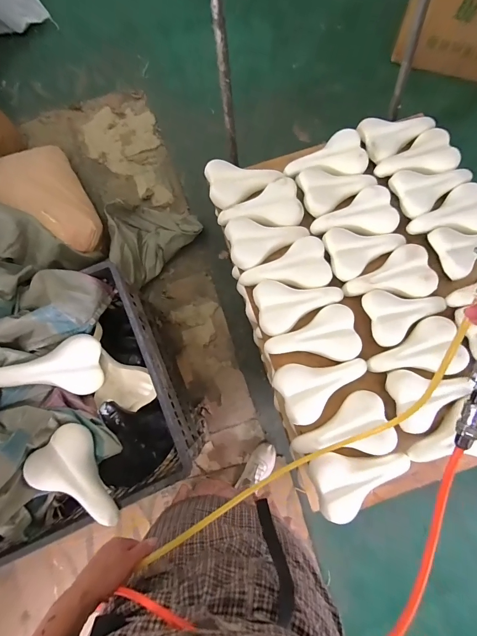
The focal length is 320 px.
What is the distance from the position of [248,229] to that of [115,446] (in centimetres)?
69.9

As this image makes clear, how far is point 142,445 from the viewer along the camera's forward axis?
89.7 centimetres

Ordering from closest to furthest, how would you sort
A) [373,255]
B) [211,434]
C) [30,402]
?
[30,402] → [373,255] → [211,434]

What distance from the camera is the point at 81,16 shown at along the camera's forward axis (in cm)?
170.7

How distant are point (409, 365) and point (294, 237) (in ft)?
1.548

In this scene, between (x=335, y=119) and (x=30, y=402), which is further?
(x=335, y=119)

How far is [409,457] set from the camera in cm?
82.3

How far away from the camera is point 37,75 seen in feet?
5.141

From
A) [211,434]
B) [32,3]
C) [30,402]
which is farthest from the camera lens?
[32,3]

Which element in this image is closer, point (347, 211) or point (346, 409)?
point (346, 409)

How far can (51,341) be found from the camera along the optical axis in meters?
0.856

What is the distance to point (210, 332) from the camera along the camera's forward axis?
1284 millimetres

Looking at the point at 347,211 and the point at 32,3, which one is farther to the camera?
the point at 32,3

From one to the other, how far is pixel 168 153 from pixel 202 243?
0.475 m

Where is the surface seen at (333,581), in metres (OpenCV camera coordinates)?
(0.321, 0.892, 1.078)

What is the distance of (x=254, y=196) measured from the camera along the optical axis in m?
0.977

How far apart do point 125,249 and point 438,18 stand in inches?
61.63

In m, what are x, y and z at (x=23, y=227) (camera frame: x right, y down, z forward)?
(-0.707, -0.297, 1.045)

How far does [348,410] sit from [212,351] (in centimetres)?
59.0

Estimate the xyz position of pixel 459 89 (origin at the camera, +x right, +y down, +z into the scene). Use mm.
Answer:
(1039, -1072, 1494)

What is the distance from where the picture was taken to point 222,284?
134.3 centimetres

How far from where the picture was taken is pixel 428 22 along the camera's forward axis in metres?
1.305

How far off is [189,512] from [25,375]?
0.523 m
